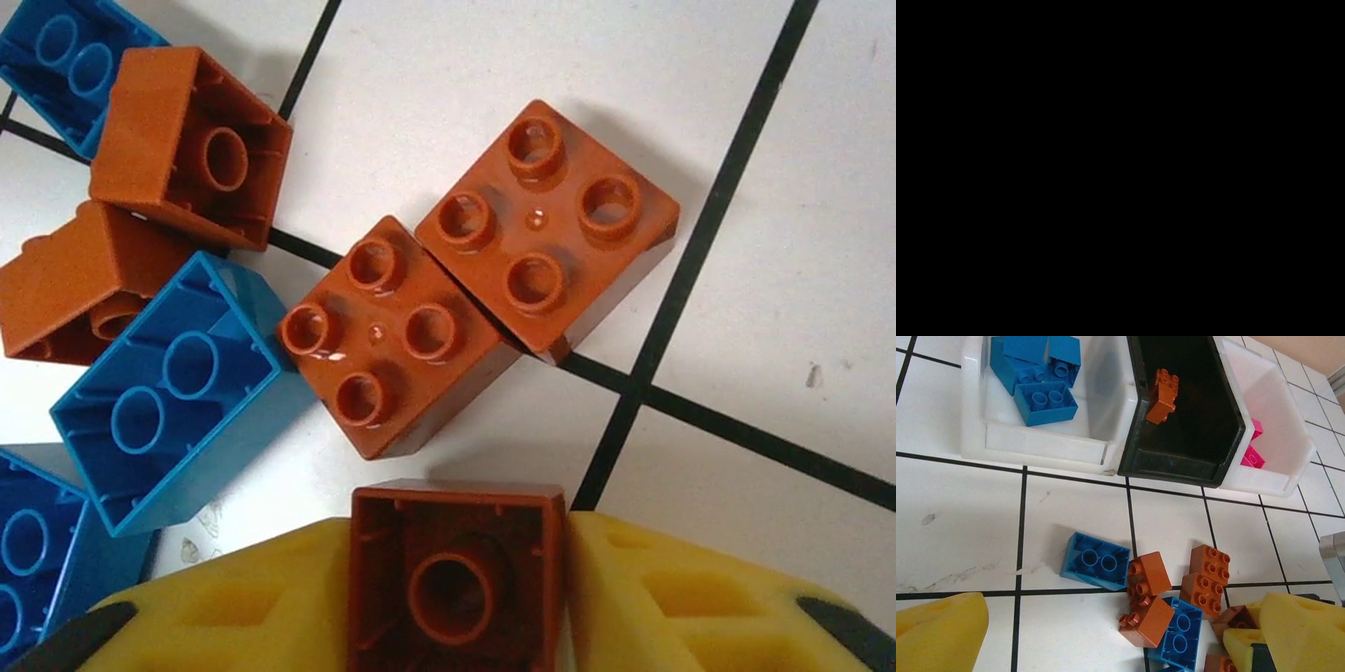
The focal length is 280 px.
I need to center on the black tray at (x=1177, y=470). Shift left or right?
=> right
Measured only along the gripper's pointing direction, how far away from the fingertips is the black tray at (x=1177, y=470), in cm? Digits only.
=> 18.4
